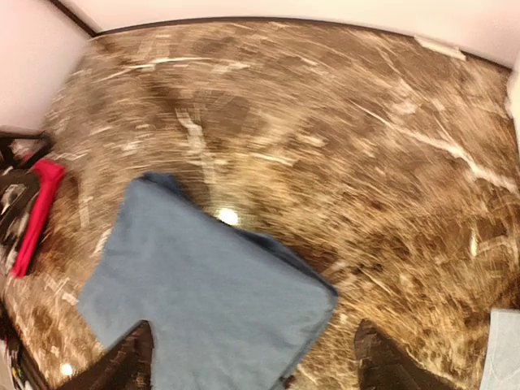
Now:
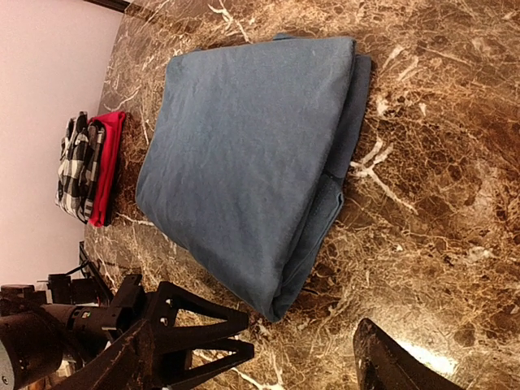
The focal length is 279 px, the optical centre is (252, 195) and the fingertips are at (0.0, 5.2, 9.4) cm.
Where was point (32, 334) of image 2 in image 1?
out of view
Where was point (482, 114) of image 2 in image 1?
[384, 333]
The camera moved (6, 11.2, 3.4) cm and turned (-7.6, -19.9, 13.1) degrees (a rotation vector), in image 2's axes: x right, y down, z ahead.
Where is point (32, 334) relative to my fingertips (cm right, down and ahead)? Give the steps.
Same point in image 1: out of view, so can't triangulate
Depth by eye ≈ 14.0 cm
Right of the camera ≈ -16.0 cm
Down from the camera ≈ 10.1 cm
From the fingertips = (right, down, depth) − fingertips = (-16.0, 10.1, 14.0) − (0.0, 5.2, 9.4) = (-16.0, 4.9, 4.6) cm
Between the fingers? no
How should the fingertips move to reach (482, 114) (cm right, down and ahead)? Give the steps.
Same point in image 1: (384, 333)
Lens distortion: too large to triangulate
Depth by eye ≈ 13.0 cm
Right of the camera ≈ 14.6 cm
Down from the camera ≈ -5.1 cm
From the fingertips = (right, down, depth) − fingertips = (14.6, -5.1, 13.0) − (0.0, 5.2, 9.4) = (14.6, -10.3, 3.6) cm
Between the fingers? no
